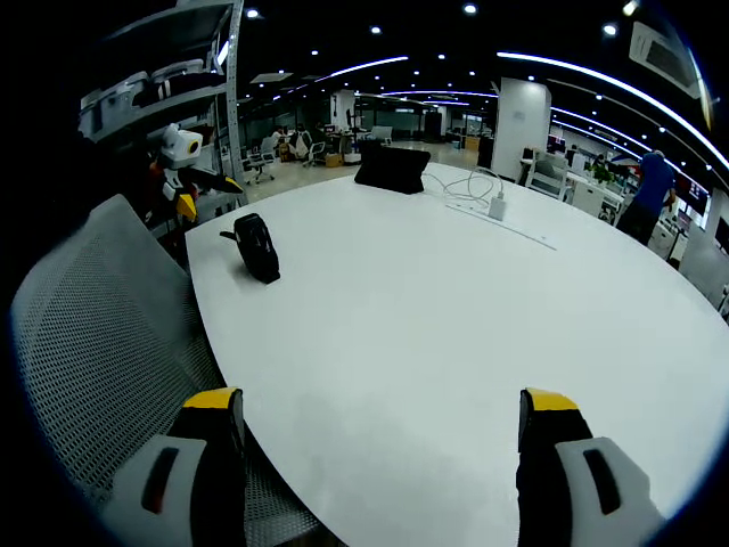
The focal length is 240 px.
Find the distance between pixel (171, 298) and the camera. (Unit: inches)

around 10.4in

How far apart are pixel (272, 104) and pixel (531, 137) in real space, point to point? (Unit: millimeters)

around 6262mm

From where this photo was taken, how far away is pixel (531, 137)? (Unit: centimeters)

around 373.2cm

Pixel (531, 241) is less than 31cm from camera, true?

nope

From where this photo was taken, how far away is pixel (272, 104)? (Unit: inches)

around 182.9in

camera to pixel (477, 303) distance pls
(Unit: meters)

around 0.294m

